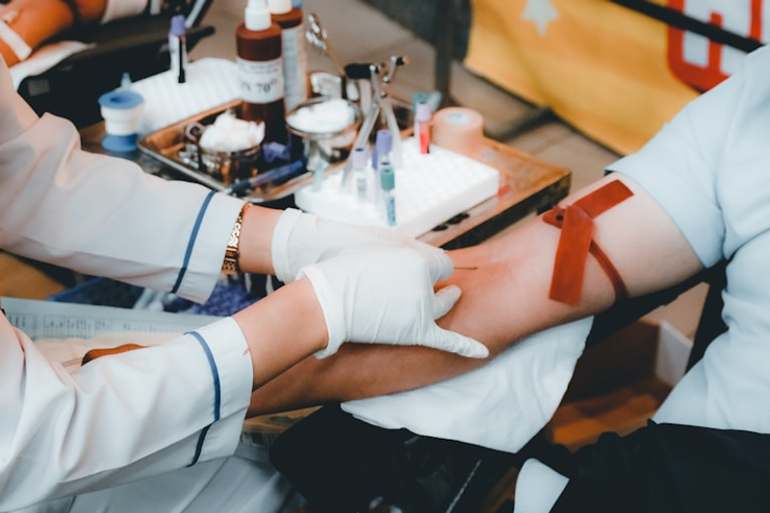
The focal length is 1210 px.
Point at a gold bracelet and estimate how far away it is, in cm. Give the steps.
Position in the image: (234, 245)
Opposite edges: (228, 274), (243, 203)
Apparent size = sqrt((243 - 228)^2 + (274 - 203)^2) = 73 px
Actual size: about 6.9 cm
Depth = focal length * actual size / apparent size = 1210 * 6.9 / 73 = 114.4 cm
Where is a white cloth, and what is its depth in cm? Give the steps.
Position in the image: (490, 395)
Opposite edges: (359, 418), (584, 345)
Apparent size = sqrt((584 - 359)^2 + (418 - 345)^2) = 237 px
Actual size: about 20.7 cm
Depth = focal length * actual size / apparent size = 1210 * 20.7 / 237 = 105.7 cm
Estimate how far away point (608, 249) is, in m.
1.093
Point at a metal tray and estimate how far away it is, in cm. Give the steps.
Position in the image: (262, 194)
Opposite edges: (142, 152), (410, 131)
Apparent size = sqrt((410 - 142)^2 + (152 - 131)^2) = 269 px
Actual size: about 28.7 cm
Depth = focal length * actual size / apparent size = 1210 * 28.7 / 269 = 129.1 cm
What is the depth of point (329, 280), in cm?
100.6
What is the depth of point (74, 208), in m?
1.129
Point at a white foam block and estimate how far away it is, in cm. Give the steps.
Position in the image: (412, 192)
Opposite edges: (298, 207), (499, 178)
Apparent size = sqrt((499 - 298)^2 + (207 - 178)^2) = 203 px
Actual size: about 20.6 cm
Depth = focal length * actual size / apparent size = 1210 * 20.6 / 203 = 122.8 cm
